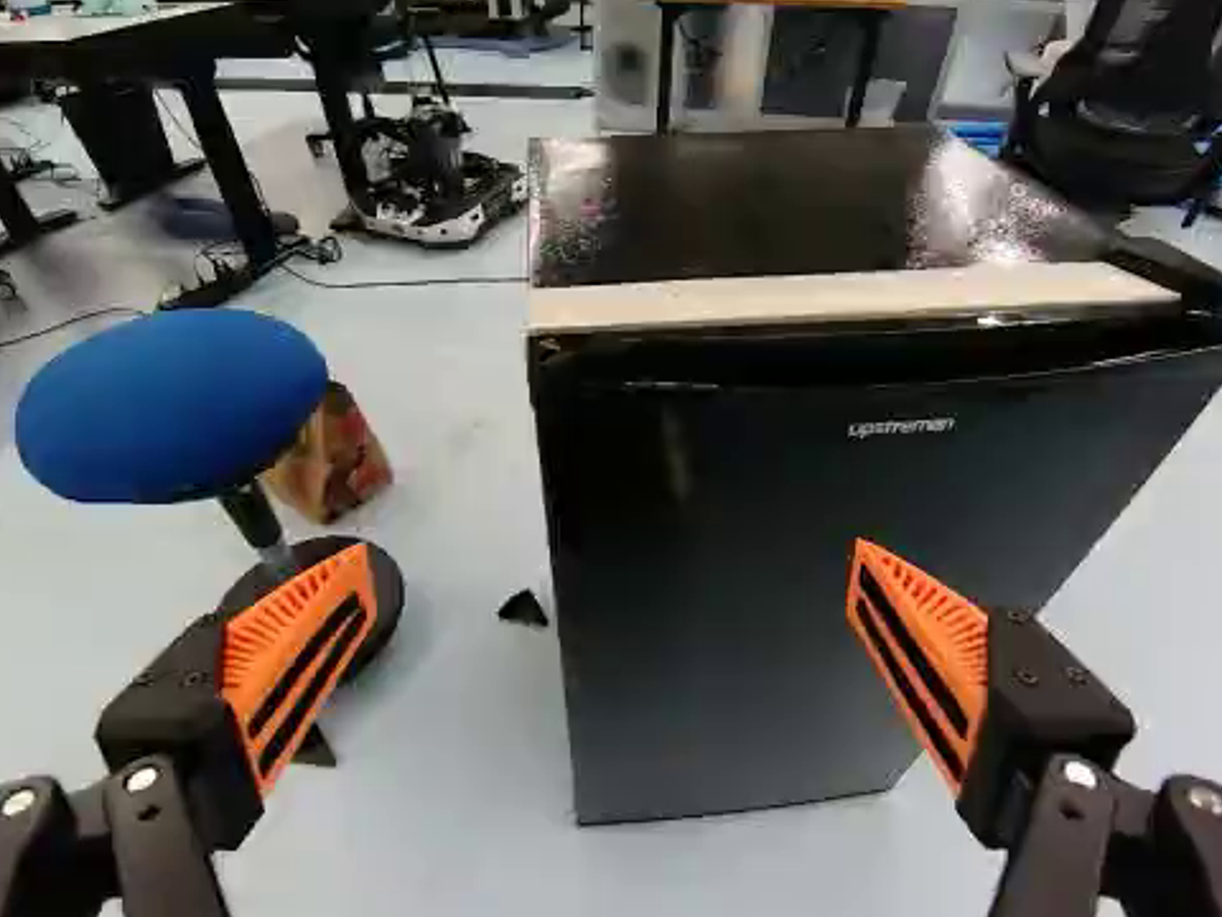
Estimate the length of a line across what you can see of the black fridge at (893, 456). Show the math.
True size ~ 43.7 cm
Edges: (544, 486), (1181, 433)
Apparent size = sqrt((1181 - 544)**2 + (486 - 433)**2) = 639 px
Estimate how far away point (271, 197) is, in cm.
261.7
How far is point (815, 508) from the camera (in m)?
0.428
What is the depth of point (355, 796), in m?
0.861
